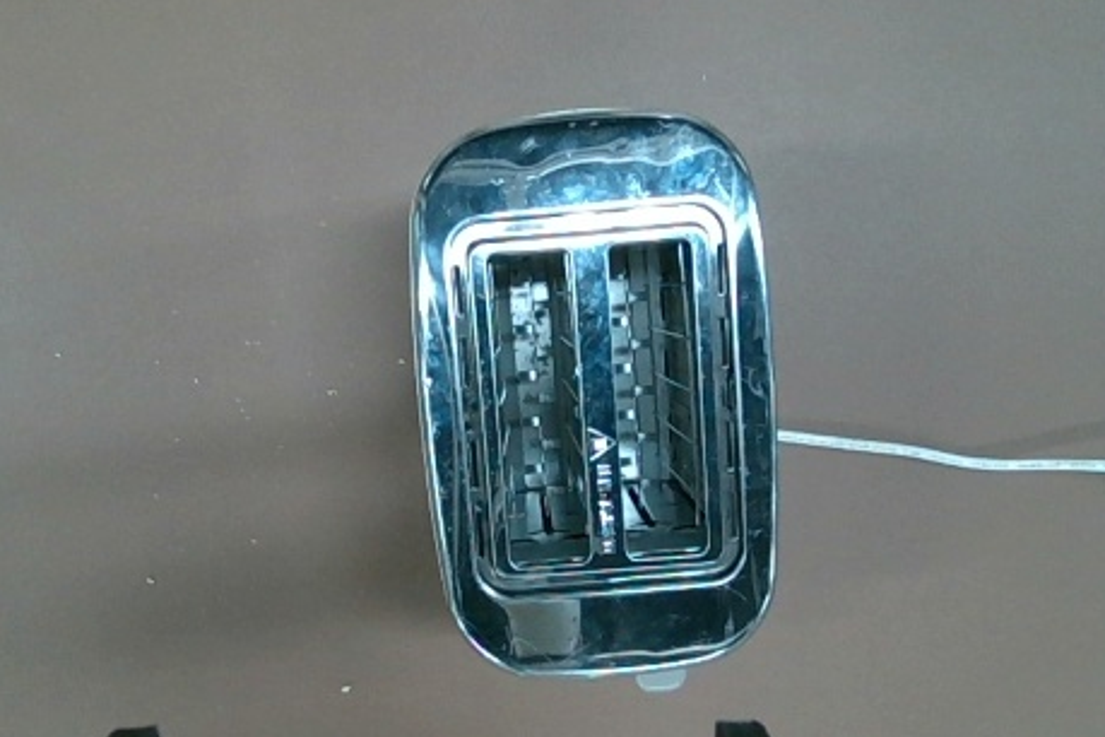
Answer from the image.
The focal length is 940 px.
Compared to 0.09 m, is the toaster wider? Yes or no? Yes.
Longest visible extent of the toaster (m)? 0.247 m.
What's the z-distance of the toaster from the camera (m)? 0.413 m.
